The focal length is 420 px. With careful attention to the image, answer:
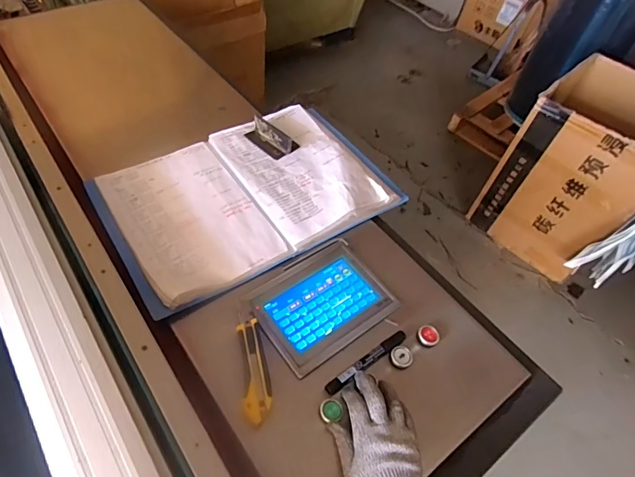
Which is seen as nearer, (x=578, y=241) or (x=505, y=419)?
(x=505, y=419)

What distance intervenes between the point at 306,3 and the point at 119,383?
2141mm

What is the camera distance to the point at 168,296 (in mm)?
563

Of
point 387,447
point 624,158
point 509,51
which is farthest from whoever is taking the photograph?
point 509,51

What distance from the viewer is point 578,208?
1438mm

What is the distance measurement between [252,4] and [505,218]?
4.169 ft

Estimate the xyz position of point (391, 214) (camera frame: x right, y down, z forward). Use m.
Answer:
(0.295, -0.098, 1.726)

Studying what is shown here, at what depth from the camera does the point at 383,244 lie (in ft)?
2.276

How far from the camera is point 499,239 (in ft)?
5.578

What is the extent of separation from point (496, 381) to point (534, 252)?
118.4 cm

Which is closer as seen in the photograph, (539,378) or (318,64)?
(539,378)

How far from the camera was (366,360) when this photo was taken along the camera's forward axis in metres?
0.565

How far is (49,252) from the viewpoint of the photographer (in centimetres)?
50.0

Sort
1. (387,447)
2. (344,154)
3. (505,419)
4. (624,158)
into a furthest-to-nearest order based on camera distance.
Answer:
1. (624,158)
2. (344,154)
3. (505,419)
4. (387,447)

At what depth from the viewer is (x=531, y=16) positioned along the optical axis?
6.953ft

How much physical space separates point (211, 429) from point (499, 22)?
105.14 inches

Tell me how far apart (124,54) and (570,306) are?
166.2cm

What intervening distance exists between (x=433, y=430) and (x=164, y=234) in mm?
475

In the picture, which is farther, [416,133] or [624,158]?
[416,133]

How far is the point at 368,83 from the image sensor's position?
2.186m

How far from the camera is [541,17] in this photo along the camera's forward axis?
2.063 m

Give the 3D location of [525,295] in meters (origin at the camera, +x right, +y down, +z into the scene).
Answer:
(0.749, 0.207, 1.587)

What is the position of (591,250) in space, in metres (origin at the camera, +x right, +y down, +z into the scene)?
(0.908, 0.041, 1.483)
